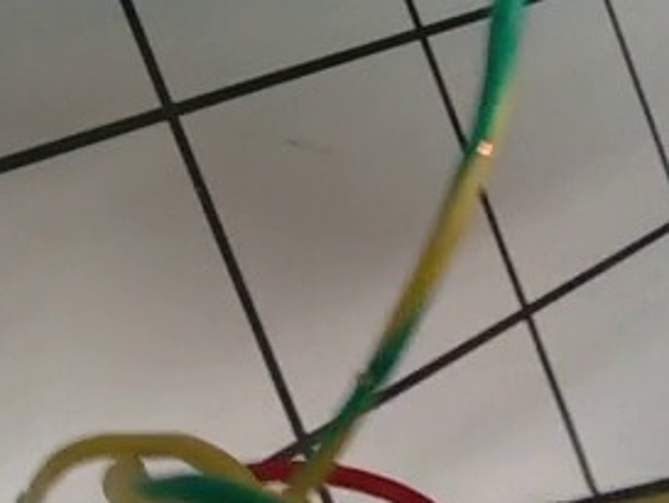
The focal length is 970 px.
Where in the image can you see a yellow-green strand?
(510, 1)

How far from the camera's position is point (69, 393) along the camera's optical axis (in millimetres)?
238

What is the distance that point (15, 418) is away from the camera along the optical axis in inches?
9.04

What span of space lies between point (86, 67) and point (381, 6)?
4.17 inches

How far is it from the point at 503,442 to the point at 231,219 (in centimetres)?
11.9

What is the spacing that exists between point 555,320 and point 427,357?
59 mm

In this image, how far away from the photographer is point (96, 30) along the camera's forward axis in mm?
258

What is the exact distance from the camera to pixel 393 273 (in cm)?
30.2

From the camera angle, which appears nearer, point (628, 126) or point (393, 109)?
point (393, 109)

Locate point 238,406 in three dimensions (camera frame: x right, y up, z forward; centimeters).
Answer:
(-2.6, -4.2, 26.4)

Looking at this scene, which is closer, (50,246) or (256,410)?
(50,246)

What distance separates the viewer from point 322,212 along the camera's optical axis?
0.953 feet

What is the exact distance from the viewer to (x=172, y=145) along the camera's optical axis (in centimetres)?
26.5

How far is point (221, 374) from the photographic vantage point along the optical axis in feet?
0.863

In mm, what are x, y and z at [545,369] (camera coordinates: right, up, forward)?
(72, -41, 336)

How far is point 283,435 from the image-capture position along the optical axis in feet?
0.890

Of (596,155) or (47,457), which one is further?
(596,155)

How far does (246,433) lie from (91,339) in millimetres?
51
